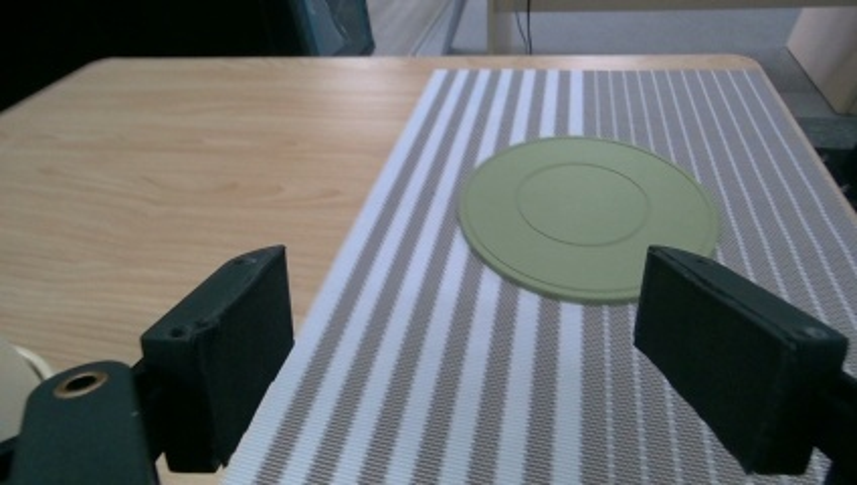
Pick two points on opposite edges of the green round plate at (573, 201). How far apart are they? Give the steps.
True span ≈ 15.6 cm
Opposite edges: (459, 220), (716, 220)
Apparent span = 716 - 459 = 257 px
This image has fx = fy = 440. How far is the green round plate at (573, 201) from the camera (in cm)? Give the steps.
Distance from the camera = focal length × true span / apparent span = 440 × 15.6 / 257 = 26.7 cm
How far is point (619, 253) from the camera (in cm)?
25.4
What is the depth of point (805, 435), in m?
0.063
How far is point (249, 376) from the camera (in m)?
0.074
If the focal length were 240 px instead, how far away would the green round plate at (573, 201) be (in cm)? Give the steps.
Distance from the camera = focal length × true span / apparent span = 240 × 15.6 / 257 = 14.6 cm
